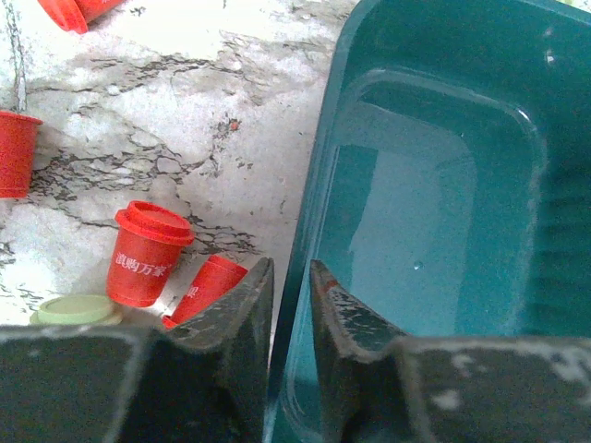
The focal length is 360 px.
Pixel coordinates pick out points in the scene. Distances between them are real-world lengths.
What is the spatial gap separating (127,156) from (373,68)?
143 millimetres

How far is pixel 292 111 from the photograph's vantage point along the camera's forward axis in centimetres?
20.2

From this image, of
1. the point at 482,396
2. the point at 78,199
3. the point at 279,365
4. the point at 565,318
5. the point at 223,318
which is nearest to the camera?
the point at 482,396

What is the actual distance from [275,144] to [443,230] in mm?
110

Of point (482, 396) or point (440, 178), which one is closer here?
point (482, 396)

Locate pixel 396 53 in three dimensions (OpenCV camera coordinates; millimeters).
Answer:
(56, -93, 198)

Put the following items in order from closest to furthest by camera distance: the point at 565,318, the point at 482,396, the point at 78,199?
1. the point at 482,396
2. the point at 78,199
3. the point at 565,318

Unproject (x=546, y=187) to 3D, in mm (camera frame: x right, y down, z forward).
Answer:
(156, -22, 223)

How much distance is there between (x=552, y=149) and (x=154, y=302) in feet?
0.808

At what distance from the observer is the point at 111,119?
0.187 m

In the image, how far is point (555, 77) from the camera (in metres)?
0.193

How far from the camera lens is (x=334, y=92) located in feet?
0.449

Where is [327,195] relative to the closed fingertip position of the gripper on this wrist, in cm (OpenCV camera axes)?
(2.4, -3.3, 5.0)

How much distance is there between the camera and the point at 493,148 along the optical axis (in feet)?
0.718

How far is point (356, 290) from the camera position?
0.202 meters

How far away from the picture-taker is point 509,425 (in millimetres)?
30

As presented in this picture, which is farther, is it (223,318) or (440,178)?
(440,178)

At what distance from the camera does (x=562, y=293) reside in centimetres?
20.9

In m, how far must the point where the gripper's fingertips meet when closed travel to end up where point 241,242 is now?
0.051

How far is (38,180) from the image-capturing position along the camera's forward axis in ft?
0.592

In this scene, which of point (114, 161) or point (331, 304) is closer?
point (331, 304)

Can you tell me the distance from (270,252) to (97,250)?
8.9 centimetres

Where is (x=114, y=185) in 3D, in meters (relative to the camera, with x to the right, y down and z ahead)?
(-0.094, -0.019, 0.186)

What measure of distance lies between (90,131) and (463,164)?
208 mm

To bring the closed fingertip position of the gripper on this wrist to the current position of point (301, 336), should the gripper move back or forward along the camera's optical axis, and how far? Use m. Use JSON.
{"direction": "forward", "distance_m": 0.047}

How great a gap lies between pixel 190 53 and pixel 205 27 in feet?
0.056

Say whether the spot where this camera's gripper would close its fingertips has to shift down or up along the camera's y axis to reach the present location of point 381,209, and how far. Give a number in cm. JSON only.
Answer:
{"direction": "up", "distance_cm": 2.5}
